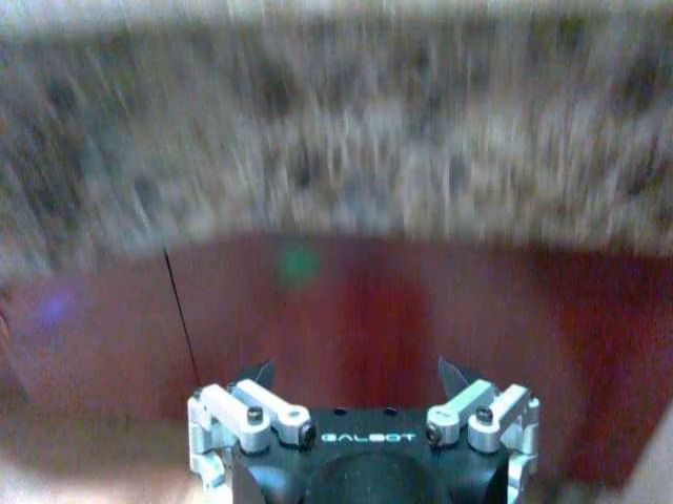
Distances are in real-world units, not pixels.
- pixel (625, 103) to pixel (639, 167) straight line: 2in
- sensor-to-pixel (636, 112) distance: 13in
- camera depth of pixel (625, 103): 13in
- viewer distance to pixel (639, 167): 13in
